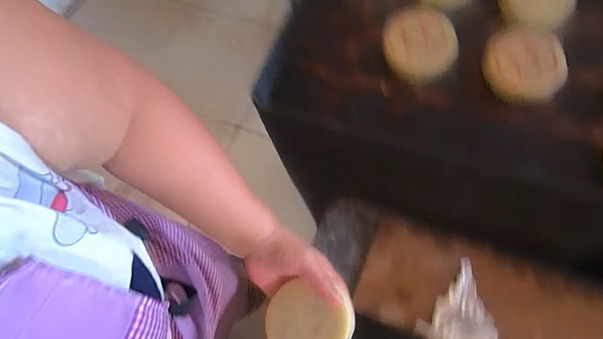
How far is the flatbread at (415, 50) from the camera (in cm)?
47.7
